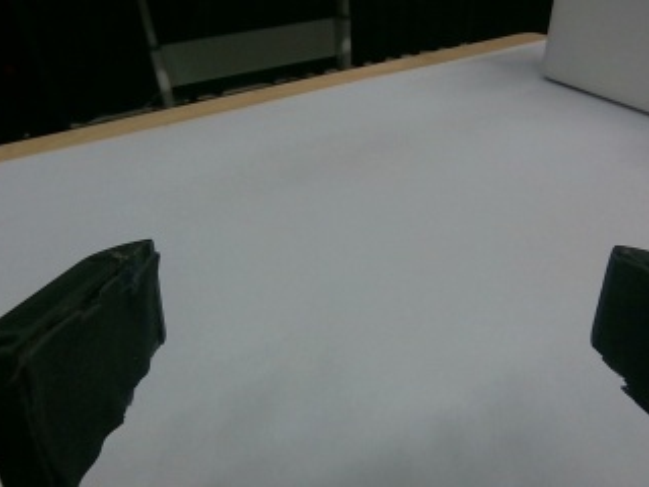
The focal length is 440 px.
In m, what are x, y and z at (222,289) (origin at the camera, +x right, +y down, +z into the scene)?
(-0.053, 0.024, 0.232)

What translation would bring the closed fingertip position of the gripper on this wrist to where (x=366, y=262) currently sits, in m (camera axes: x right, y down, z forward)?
(0.010, 0.004, 0.131)

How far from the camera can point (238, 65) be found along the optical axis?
5.659 feet

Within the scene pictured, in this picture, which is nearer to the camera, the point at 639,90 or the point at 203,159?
the point at 203,159

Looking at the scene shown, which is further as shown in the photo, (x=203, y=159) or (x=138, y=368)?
(x=203, y=159)

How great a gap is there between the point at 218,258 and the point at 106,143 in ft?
0.68

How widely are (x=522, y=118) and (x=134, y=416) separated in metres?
0.38

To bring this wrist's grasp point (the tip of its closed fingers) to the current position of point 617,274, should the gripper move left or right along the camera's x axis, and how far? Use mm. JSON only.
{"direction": "right", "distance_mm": 43}

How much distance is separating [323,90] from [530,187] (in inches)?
9.75

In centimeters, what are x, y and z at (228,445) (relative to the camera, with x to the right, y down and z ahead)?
(-3.6, 7.6, 16.5)

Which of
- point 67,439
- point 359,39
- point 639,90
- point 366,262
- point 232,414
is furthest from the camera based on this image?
point 359,39

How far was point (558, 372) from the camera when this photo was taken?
0.18 metres

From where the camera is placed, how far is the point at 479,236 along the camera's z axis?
0.26m

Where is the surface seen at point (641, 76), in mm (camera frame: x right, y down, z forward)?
(276, -145, 372)

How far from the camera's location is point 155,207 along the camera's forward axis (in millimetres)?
295

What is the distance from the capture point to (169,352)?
0.658 feet

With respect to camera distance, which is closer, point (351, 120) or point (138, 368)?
point (138, 368)

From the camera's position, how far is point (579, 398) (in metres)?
0.17

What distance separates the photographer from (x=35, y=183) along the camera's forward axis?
329 mm

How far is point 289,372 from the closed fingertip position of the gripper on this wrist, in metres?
0.10

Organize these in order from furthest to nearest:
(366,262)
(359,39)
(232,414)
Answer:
1. (359,39)
2. (366,262)
3. (232,414)

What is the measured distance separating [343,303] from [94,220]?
179 millimetres

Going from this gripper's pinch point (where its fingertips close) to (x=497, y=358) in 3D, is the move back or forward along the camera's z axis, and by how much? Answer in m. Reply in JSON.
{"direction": "forward", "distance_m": 0.078}

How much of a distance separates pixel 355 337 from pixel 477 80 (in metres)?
0.38

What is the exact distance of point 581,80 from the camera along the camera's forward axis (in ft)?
1.39

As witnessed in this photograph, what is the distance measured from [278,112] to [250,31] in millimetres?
1461

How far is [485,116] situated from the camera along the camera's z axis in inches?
15.54
